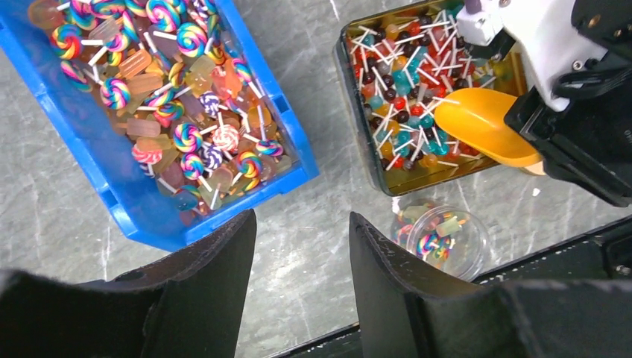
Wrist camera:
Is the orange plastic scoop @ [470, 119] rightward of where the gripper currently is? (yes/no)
Yes
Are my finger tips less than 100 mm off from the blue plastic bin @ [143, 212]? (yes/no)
No
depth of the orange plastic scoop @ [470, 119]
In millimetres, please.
308
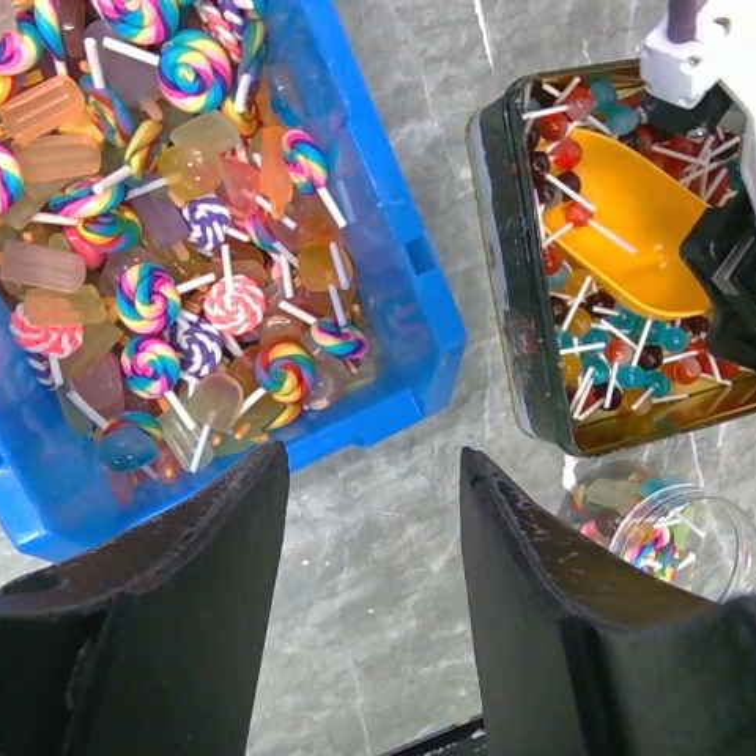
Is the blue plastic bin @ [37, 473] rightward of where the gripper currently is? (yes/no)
No
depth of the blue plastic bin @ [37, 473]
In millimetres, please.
208
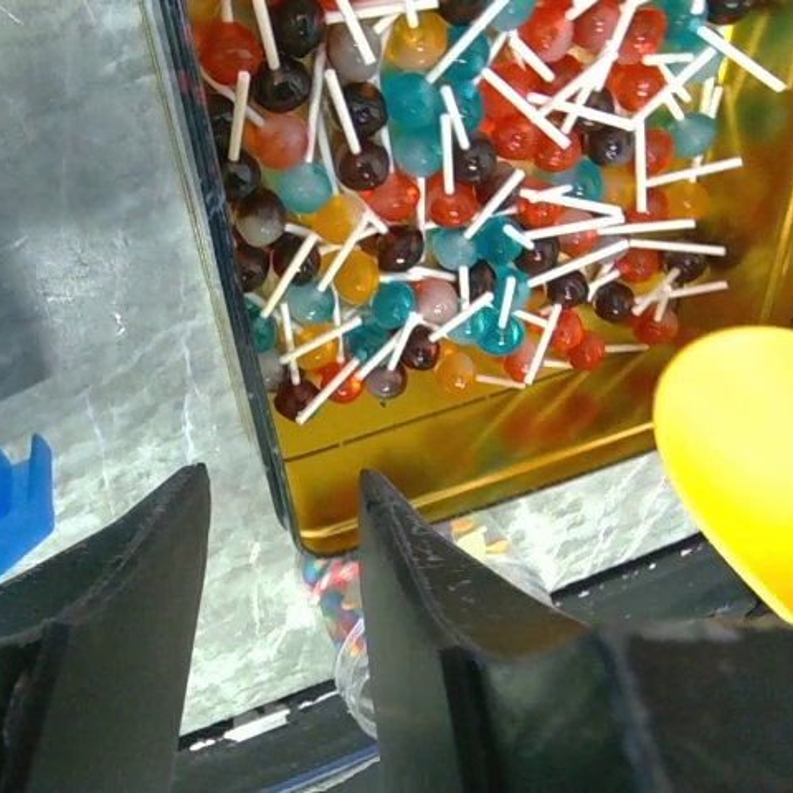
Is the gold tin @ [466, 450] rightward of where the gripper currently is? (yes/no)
Yes
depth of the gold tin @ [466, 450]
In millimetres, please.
245
